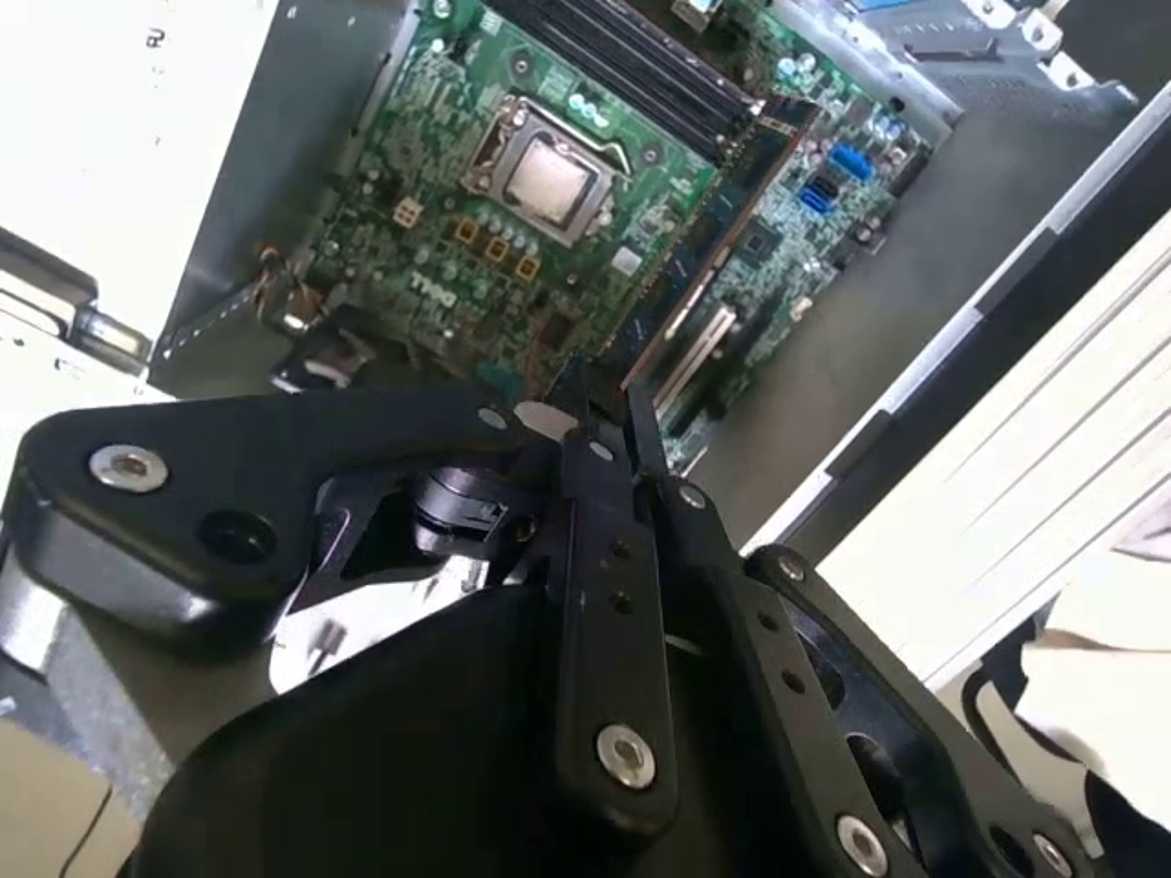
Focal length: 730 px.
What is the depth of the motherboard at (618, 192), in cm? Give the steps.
Real size ≈ 24.5 cm
Edges: (395, 71), (813, 298)
Size in the image = √((813 - 395)² + (298 - 71)²) = 476 px
Depth = focal length × real size / size in the image = 730 × 24.5 / 476 = 37.6 cm
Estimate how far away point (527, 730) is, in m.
0.07
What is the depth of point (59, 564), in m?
0.06
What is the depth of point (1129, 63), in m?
0.25
